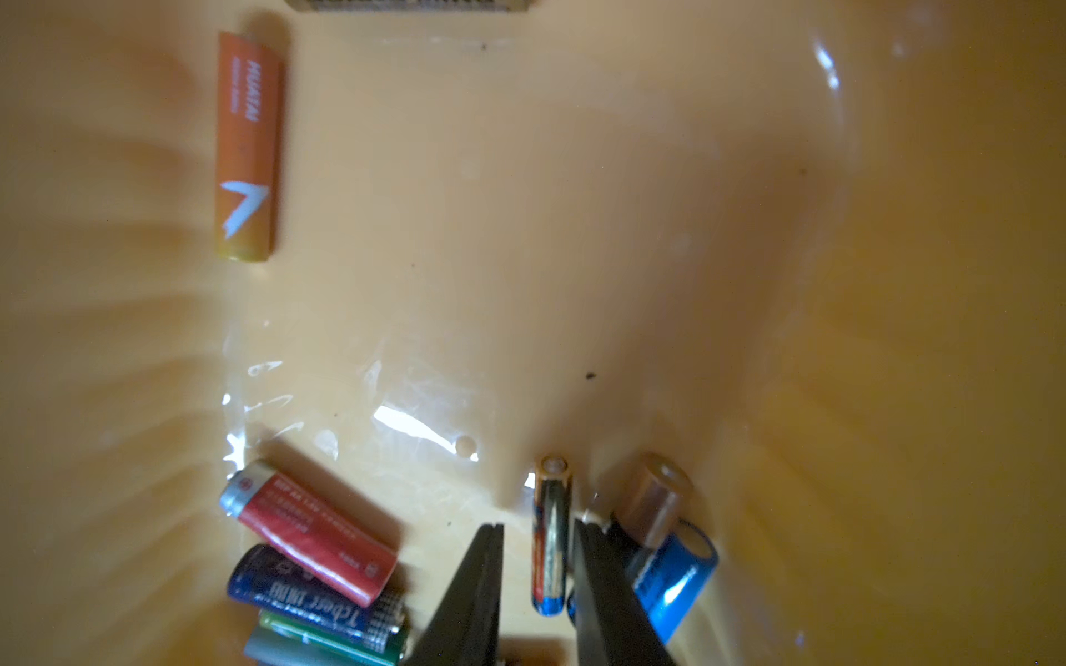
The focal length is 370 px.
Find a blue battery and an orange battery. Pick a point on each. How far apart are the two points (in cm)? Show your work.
Blue battery: at (683, 563), depth ≈ 9.3 cm
Orange battery: at (250, 67), depth ≈ 7.6 cm
Offset across the image ≈ 14.1 cm
Depth offset = 9.3 - 7.6 = 1.7 cm
Total distance = √(offset across the image² + depth offset²) = √(14.1² + 1.7²) = 14.2 cm
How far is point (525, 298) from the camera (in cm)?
8.8
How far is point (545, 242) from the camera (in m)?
0.09
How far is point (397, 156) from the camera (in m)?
0.08
